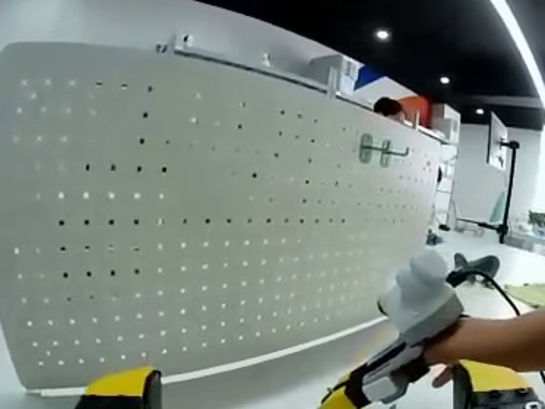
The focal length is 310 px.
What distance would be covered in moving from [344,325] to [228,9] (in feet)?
10.232

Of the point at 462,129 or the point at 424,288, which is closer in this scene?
the point at 424,288

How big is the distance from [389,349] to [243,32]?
3.158 meters

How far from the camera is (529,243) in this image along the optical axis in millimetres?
2469

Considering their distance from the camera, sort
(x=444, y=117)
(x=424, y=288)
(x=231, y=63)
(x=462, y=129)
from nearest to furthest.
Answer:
(x=424, y=288) < (x=231, y=63) < (x=444, y=117) < (x=462, y=129)

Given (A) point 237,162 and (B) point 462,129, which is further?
(B) point 462,129

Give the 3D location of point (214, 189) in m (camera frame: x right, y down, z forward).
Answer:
(-0.062, -0.017, 0.325)

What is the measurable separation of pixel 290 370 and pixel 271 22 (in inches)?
131.83

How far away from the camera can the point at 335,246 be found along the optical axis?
43.9 centimetres

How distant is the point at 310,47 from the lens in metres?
3.240

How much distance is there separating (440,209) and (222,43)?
3938mm

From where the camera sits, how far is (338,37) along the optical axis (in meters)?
3.349

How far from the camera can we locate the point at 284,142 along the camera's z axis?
362 millimetres

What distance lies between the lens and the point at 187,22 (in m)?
2.453

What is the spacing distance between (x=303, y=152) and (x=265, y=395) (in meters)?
0.305

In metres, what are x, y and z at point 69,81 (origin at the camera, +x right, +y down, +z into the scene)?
(-0.189, -0.116, 0.223)

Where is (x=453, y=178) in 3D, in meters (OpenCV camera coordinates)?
(3.093, -0.489, 4.651)

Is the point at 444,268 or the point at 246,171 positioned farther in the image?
the point at 246,171

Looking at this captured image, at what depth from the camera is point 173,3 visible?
2.328 m

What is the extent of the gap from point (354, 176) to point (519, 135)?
579.2 cm

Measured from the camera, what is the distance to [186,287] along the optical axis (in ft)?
1.064

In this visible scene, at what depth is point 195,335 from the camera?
33.8 cm

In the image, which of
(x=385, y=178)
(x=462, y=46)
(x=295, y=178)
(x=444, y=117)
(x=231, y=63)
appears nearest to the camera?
(x=295, y=178)
